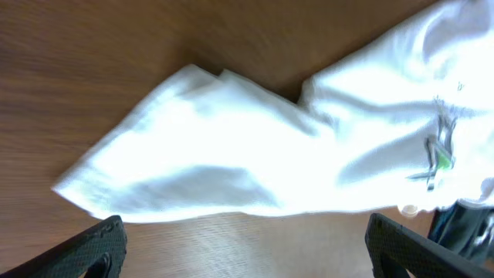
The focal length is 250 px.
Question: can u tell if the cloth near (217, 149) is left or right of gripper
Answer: left

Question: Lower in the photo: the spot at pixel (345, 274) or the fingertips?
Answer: the spot at pixel (345, 274)

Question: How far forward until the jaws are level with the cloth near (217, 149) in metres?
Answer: 0.089 m

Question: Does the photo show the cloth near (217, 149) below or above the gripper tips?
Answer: above

